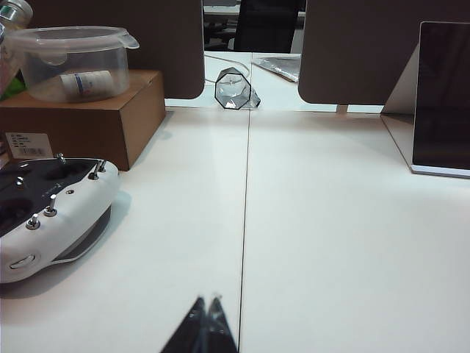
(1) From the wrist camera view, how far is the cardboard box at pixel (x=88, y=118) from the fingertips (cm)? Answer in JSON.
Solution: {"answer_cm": 41.1}
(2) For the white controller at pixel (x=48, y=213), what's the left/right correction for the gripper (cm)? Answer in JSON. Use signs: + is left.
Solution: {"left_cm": 16.0}
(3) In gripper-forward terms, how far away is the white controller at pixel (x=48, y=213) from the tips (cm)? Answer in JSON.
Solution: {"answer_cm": 17.3}
